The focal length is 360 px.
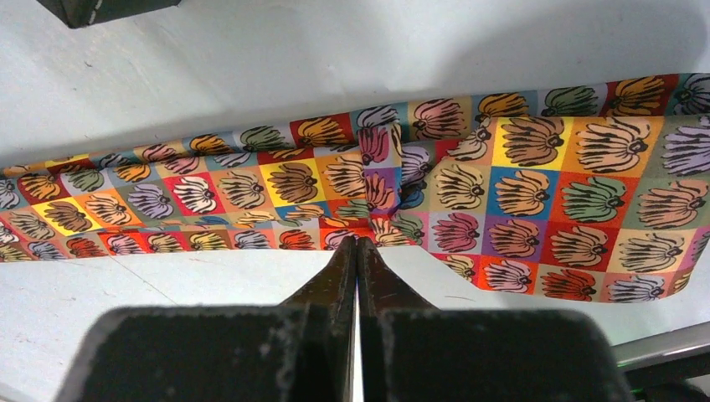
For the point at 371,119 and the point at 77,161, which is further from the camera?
the point at 77,161

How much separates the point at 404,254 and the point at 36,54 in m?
0.169

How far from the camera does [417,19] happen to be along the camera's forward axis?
0.117m

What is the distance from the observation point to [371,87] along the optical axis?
13.0cm

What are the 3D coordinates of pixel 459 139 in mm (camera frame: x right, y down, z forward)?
(37, -22, 131)

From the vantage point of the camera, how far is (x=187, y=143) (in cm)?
14.3

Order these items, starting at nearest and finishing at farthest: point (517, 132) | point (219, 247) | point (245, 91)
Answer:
point (517, 132) < point (245, 91) < point (219, 247)

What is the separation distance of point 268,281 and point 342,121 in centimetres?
10.4

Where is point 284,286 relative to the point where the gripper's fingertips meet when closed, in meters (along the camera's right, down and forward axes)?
(-0.039, 0.028, 0.045)

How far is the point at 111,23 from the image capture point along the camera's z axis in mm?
125

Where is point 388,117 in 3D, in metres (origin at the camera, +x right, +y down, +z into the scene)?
(0.011, -0.031, 0.132)

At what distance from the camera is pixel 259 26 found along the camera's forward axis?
122 mm

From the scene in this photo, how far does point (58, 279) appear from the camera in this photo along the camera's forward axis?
8.20 inches

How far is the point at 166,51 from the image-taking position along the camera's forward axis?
0.129 meters

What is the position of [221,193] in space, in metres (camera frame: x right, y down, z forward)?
(-0.057, -0.003, 0.150)

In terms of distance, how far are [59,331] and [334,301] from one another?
25.7cm

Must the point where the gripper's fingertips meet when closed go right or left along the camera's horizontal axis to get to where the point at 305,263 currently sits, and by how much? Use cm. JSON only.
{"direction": "left", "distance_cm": 2.6}

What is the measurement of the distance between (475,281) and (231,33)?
136 mm

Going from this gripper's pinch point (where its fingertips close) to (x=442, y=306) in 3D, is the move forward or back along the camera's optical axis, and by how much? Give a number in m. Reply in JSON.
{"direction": "forward", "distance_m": 0.044}

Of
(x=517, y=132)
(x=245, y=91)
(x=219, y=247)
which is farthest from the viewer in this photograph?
(x=219, y=247)

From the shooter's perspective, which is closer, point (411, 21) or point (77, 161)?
point (411, 21)

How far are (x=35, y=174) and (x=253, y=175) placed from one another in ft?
0.336

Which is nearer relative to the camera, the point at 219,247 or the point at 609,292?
the point at 609,292

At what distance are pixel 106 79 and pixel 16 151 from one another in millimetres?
65

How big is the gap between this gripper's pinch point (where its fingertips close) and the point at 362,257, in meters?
0.032

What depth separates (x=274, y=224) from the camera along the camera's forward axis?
166mm

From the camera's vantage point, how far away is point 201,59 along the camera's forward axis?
129 millimetres
